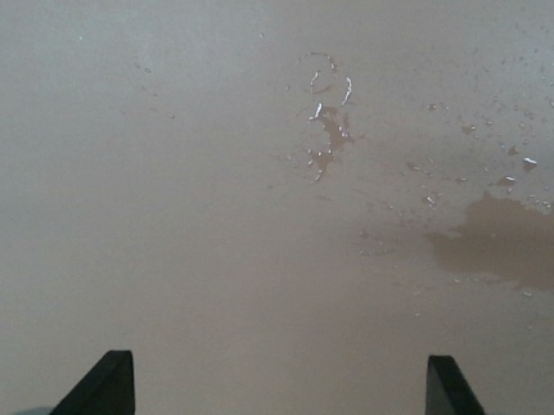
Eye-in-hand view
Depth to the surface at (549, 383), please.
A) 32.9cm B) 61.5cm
B)
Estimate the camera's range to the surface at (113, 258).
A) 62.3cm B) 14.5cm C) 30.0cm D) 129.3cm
A)
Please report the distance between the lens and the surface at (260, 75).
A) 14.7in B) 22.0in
B)
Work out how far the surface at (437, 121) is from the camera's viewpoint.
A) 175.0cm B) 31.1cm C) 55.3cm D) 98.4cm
C)
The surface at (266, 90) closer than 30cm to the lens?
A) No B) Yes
A)
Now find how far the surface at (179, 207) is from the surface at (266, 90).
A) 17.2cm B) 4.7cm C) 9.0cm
A)
